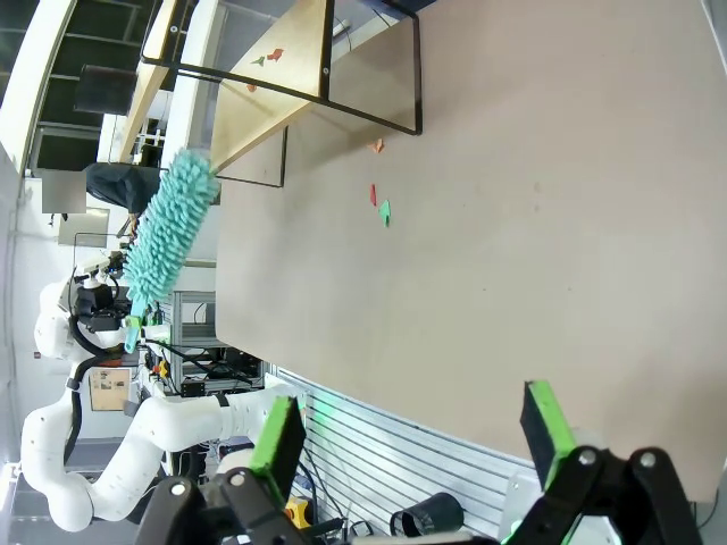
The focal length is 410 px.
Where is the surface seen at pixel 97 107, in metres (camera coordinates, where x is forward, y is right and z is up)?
(0.568, -0.444, 0.306)

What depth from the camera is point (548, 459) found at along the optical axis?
0.325 ft

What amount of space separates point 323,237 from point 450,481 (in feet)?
1.54

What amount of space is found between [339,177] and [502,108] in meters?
0.33

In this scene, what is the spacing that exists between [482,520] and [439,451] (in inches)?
5.57

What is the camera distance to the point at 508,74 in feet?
1.33

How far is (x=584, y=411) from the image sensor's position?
326mm

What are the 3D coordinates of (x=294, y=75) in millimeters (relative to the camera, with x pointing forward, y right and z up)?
(475, -77, 265)

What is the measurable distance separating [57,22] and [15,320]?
4072 millimetres

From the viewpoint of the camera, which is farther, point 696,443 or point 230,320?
point 230,320

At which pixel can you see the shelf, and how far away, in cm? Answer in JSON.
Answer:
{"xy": [267, 68], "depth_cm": 55.1}

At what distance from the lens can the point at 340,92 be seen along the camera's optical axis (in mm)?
688

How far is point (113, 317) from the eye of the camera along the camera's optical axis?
68.7 cm

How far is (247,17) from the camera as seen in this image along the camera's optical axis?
2103 millimetres

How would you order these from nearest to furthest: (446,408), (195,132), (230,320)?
(446,408), (230,320), (195,132)

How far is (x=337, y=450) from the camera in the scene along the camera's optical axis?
871 millimetres

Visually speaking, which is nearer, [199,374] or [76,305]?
[76,305]

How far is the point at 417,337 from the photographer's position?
51.1cm
